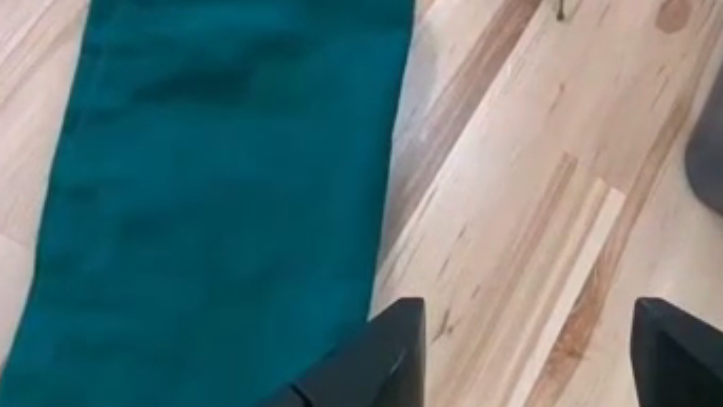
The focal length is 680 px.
Find the depth of the point at (1, 361). [metres] Roughly is fine.
0.27 metres.

If I drew a straight line from the point at (1, 361) to the point at (119, 357), how long would it be, in metres? Roughly is fine.
0.04 metres

How far away does the point at (119, 357) sit from the point where this was shot, in metres? Roughly is fine.
The point at (119, 357) sits about 0.27 metres away.

Depth of the point at (490, 9) from the viewer, in metres? Roughly is fine.
Maybe 0.33 metres.

how far is the point at (89, 7) from the point at (490, 9) in real life
[metres] Roughly is fine.
I'd say 0.17 metres.

